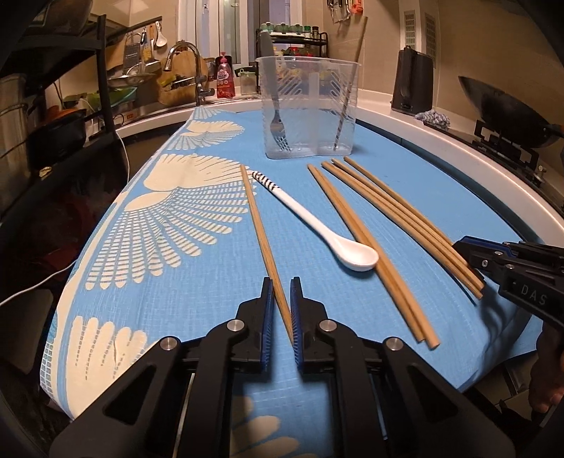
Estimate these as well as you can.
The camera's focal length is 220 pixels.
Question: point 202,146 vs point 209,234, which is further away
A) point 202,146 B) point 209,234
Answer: A) point 202,146

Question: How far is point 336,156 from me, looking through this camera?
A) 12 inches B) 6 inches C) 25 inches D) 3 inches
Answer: A) 12 inches

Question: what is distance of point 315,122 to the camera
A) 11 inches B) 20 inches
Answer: A) 11 inches

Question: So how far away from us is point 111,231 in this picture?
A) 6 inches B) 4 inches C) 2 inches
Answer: A) 6 inches

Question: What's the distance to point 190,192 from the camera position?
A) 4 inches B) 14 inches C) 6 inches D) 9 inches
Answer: D) 9 inches

